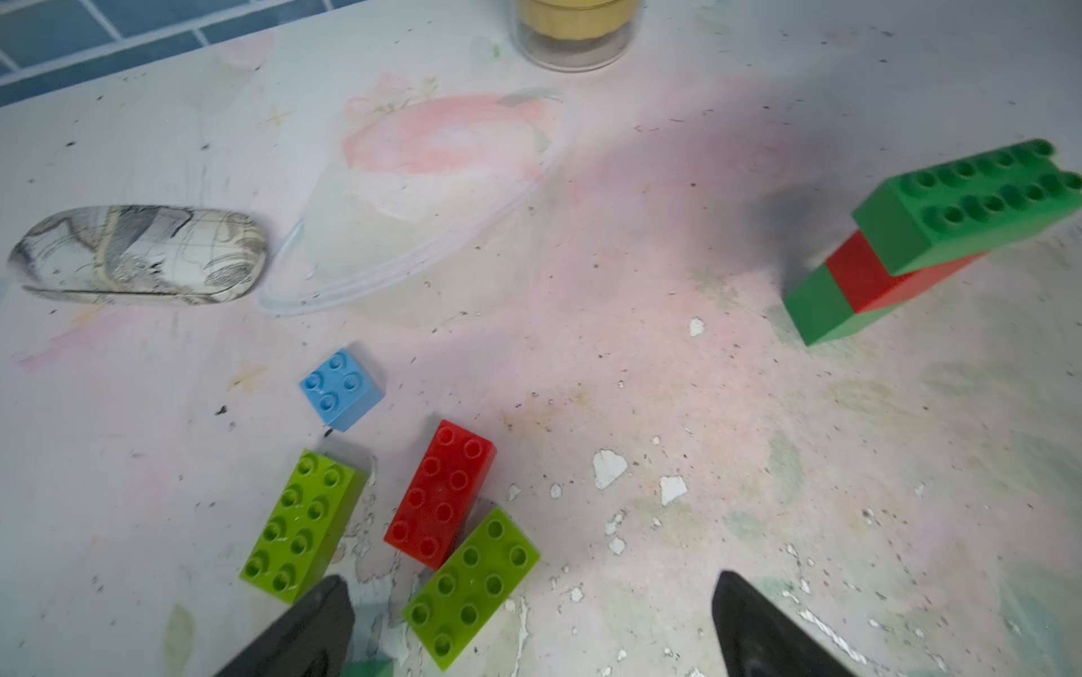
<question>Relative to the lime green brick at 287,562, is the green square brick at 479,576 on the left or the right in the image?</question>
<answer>right</answer>
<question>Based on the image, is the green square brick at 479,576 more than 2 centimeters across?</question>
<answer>yes</answer>
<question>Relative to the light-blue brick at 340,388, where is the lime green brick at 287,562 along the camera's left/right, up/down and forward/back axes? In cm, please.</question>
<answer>1.2 centimeters to the left, 7.8 centimeters down, 2.9 centimeters back</answer>
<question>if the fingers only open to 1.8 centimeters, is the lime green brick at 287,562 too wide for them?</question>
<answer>yes</answer>
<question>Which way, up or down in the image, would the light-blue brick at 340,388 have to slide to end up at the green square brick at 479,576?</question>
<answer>down</answer>
